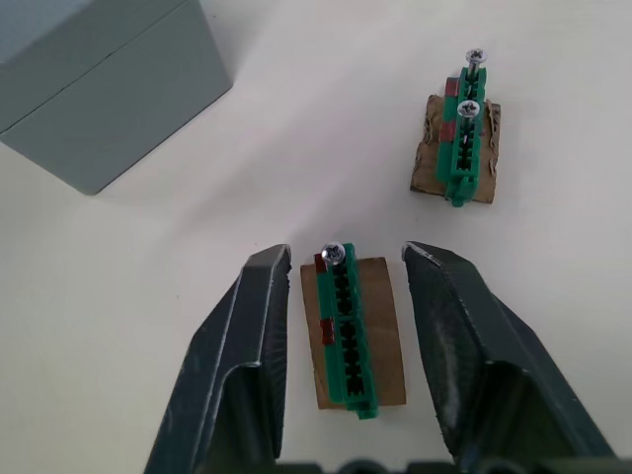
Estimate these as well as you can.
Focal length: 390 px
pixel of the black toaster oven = Black toaster oven not visible
the spot at 386,130 depth from viewpoint = 13.8 centimeters
green terminal block (x, y) = 347,331
